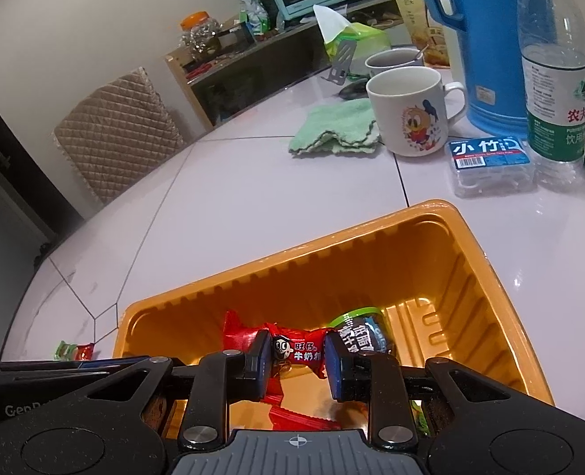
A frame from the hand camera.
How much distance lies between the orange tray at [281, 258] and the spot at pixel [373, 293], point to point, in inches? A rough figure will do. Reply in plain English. Straight-line distance, the orange tray at [281, 258] to the spot at pixel [373, 293]: 3 in.
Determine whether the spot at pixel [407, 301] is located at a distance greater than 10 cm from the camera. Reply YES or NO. YES
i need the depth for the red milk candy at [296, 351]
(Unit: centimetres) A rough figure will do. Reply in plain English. The red milk candy at [296, 351] is at a depth of 13 cm.
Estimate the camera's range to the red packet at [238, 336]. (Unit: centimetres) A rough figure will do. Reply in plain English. The depth of the red packet at [238, 336] is 22 cm.
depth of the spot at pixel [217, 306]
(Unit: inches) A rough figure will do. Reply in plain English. Along the camera's viewing axis, the spot at pixel [217, 306] is 10 in out.
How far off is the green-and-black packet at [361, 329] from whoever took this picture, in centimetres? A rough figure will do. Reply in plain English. Relative to the camera, the green-and-black packet at [361, 329] sits at a depth of 22 cm.
